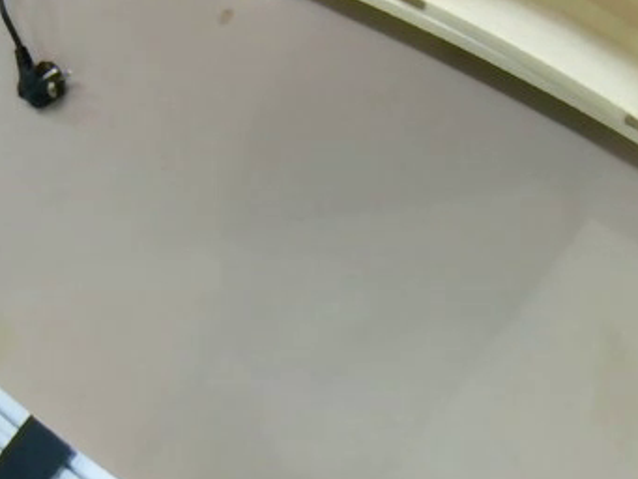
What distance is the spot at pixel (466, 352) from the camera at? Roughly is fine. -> 47 cm
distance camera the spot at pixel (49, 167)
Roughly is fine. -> 54 cm
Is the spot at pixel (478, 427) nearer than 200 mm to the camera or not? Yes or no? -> No
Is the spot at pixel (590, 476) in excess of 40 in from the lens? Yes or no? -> No
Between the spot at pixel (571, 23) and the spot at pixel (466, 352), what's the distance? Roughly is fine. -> 26 cm
